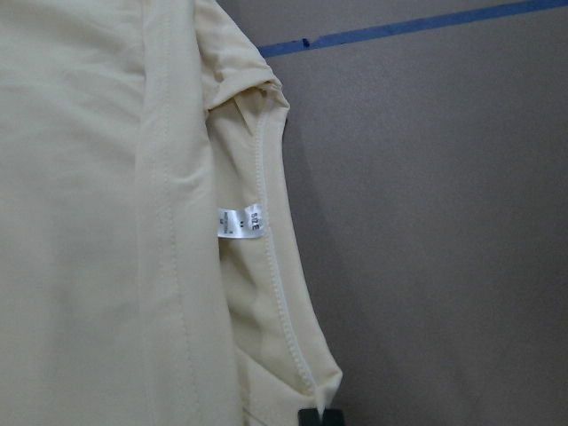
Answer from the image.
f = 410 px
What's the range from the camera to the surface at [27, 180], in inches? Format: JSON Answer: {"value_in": 9.1}
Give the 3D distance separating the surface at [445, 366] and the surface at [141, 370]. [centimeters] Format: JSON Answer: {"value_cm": 14.1}
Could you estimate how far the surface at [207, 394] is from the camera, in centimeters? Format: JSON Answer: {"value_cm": 16.8}
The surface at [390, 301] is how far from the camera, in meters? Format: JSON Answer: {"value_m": 0.204}
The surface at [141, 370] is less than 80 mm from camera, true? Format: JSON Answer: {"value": false}
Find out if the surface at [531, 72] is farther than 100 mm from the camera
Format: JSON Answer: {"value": true}
